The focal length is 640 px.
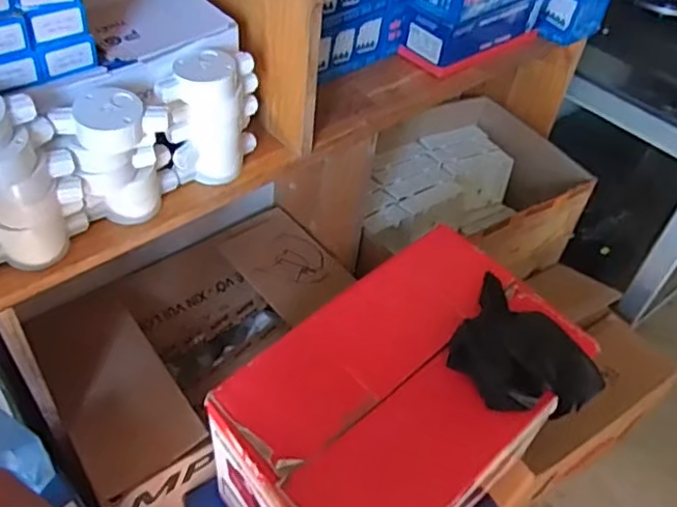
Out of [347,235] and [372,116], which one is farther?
[347,235]

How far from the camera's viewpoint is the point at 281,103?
771 mm

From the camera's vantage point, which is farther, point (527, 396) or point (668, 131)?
point (668, 131)

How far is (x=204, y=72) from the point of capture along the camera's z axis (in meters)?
0.649

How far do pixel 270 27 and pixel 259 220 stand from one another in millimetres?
421

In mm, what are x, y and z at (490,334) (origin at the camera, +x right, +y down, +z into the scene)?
(153, 82, 671)

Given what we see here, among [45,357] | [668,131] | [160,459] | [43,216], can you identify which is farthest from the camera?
[668,131]

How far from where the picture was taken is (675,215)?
1.142 metres

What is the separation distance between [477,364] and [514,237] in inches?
19.55

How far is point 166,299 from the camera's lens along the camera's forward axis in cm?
98.5

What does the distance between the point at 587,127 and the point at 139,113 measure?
1199mm

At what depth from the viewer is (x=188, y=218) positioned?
709mm

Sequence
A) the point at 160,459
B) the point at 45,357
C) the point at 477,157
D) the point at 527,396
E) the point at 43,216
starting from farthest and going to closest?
the point at 477,157 > the point at 45,357 > the point at 160,459 > the point at 527,396 > the point at 43,216

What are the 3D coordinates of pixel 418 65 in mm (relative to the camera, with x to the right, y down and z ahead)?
(112, -270, 926)

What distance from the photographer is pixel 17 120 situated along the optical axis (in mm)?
538

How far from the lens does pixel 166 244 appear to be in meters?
0.983

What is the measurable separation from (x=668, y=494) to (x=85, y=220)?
116.4 centimetres

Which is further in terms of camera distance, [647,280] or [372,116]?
[647,280]

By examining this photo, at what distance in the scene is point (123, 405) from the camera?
815 mm

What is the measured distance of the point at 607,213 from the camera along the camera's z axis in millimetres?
1502

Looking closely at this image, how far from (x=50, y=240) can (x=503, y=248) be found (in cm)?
75.5

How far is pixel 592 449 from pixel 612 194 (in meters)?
0.620

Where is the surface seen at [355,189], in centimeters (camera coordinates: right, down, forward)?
(2.2, -9.4, 93.3)
